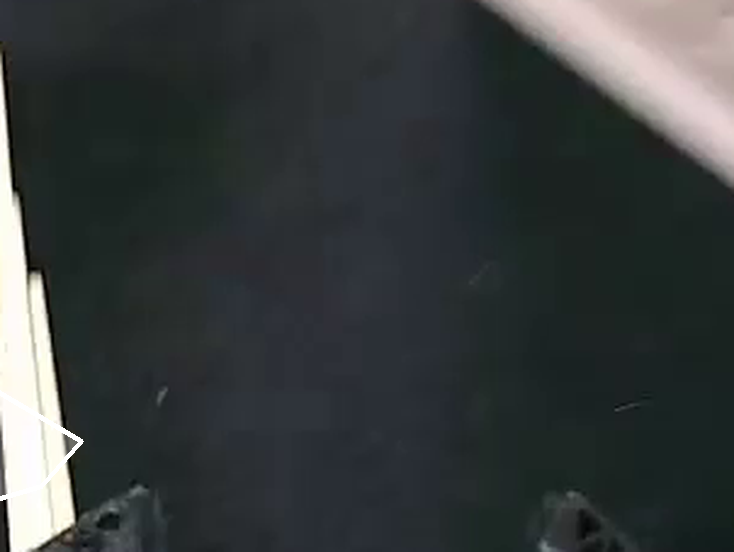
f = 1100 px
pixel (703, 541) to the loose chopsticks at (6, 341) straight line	0.136 m
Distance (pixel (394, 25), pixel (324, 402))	0.071 m
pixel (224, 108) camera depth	0.207 m
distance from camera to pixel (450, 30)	0.213 m
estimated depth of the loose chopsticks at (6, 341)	0.201 m
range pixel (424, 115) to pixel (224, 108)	0.037 m
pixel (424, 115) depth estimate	0.212 m
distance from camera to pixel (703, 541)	0.212 m
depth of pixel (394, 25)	0.212 m
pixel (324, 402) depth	0.206 m
